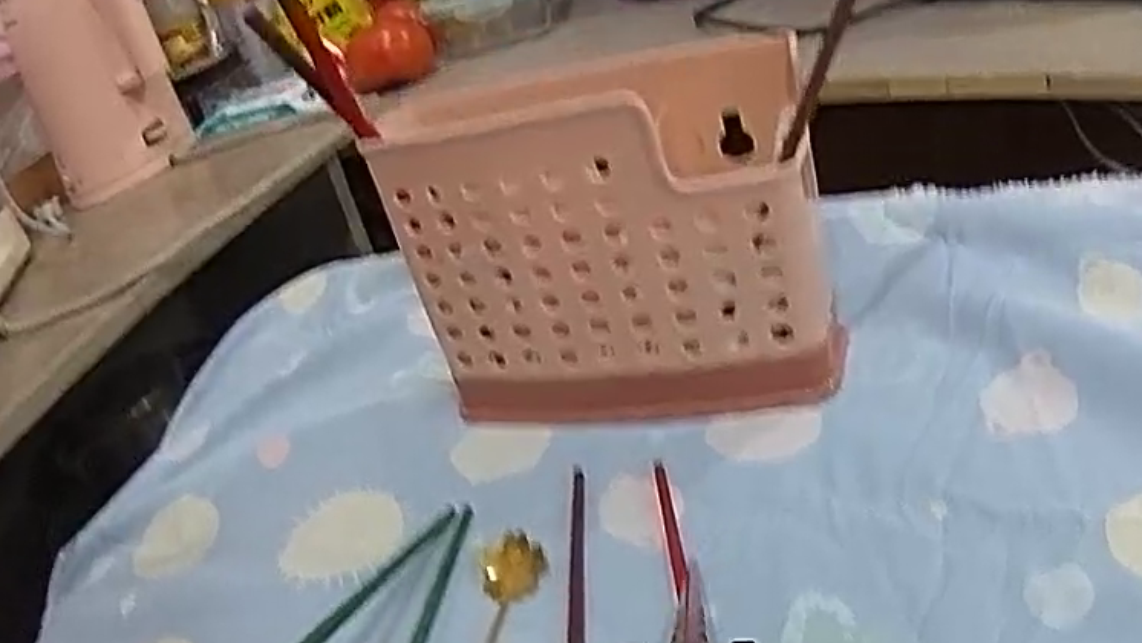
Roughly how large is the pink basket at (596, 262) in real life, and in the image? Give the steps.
Real size ≈ 15.9 cm
Edge pixels: (572, 66), (633, 418)
Size in pixels = √((633 − 572)² + (418 − 66)²) = 357 px
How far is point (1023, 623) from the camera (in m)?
0.29
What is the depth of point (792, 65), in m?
0.36
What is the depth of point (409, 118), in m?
0.41
